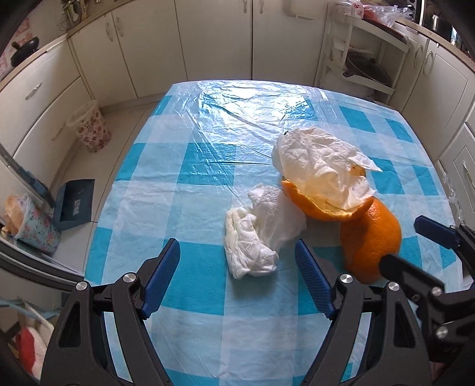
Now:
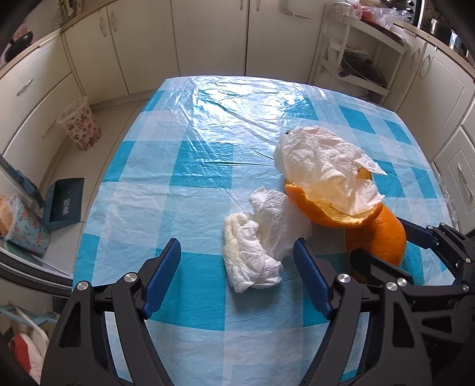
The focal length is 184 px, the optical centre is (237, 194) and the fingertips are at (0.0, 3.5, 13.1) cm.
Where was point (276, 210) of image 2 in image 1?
[271, 203]
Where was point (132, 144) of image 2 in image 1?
[142, 146]
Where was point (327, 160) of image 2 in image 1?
[321, 158]
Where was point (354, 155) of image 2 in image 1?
[348, 153]
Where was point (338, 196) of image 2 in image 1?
[332, 191]
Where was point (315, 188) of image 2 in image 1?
[310, 185]
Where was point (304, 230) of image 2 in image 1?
[299, 223]
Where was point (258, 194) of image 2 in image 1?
[256, 190]
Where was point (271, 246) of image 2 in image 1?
[267, 237]
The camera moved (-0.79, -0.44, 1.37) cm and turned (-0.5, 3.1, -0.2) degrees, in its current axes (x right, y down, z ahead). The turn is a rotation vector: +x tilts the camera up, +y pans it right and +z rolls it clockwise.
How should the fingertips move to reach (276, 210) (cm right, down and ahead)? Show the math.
Same point in image 1: (271, 203)
Lens distortion: small
Corrected for the turn = (271, 203) rotated by (0.5, -3.1, 0.2) degrees = (261, 201)
Shift in x = 261 − 276 = -15 px
Pixels from centre = 261 − 237 = 24 px
Depth = (focal length × move right − pixels from centre × move ahead) / shift = (184 × (-0.79) − 24 × 1.37) / (-15) = (-145.36 − 32.88) / (-15) = -178.24 / (-15) = 11.9 cm
Right of the camera = (x − centre x) × depth / focal length = (276 − 237) × 11.9 / 184 = 2.5 cm
Down from the camera = (y − centre y) × depth / focal length = (210 − 194) × 11.9 / 184 = 1.0 cm
Offset = (right, down, depth) − fingertips = (2.5, 1.0, 11.9) − (0.0, 3.5, 13.1) = (2.5, -2.5, -1.2) cm
Would the fingertips close on that exact spot? no
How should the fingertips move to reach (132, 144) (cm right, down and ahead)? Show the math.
Same point in image 1: (142, 146)
Lens distortion: too large to triangulate
Estimated depth ≈ 17.3 cm
Right of the camera ≈ -11.6 cm
Down from the camera ≈ -5.5 cm
Offset = (right, down, depth) − fingertips = (-11.6, -5.5, 17.3) − (0.0, 3.5, 13.1) = (-11.6, -9.0, 4.2) cm
Would the fingertips close on that exact spot? no
